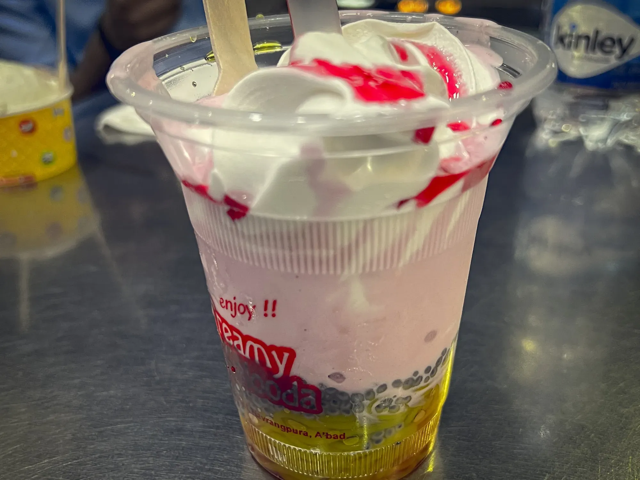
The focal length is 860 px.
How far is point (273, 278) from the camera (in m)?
0.192
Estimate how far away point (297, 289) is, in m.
0.191
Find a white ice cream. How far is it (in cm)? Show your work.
Pixel: (352, 93)
Edges: (188, 180), (495, 70)
Apparent size = √((495 - 188)² + (180 - 70)²) = 326 px
Physical size ≈ 6.9 cm
Distance from the camera = focal length × physical size / apparent size = 860 × 6.9 / 326 = 18.2 cm
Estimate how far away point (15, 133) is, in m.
0.402
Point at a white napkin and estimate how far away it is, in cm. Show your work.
Pixel: (123, 126)
Edges: (96, 120), (154, 135)
Apparent size = √((154 - 96)² + (135 - 120)²) = 60 px
Physical size ≈ 3.3 cm
Distance from the camera = focal length × physical size / apparent size = 860 × 3.3 / 60 = 47.3 cm
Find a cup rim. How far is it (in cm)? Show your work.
Pixel: (327, 122)
Edges: (113, 90), (555, 77)
Apparent size = √((555 - 113)² + (90 - 77)²) = 442 px
Physical size ≈ 9.1 cm
Distance from the camera = focal length × physical size / apparent size = 860 × 9.1 / 442 = 17.7 cm
